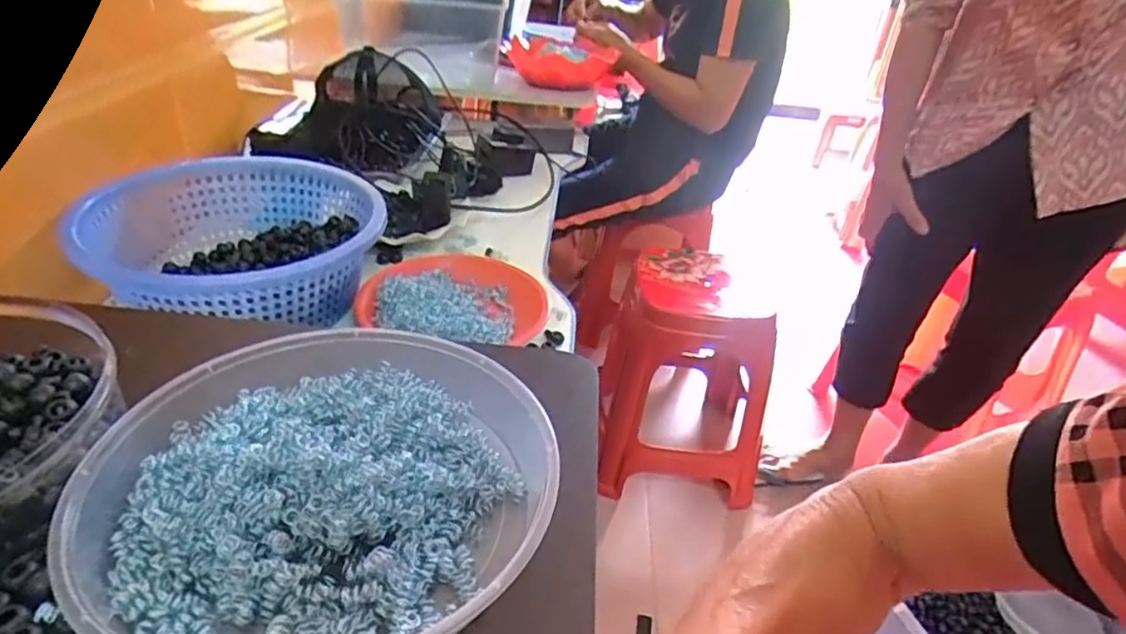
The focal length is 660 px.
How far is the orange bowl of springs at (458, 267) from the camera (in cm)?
70.1
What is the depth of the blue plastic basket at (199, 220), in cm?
67.1
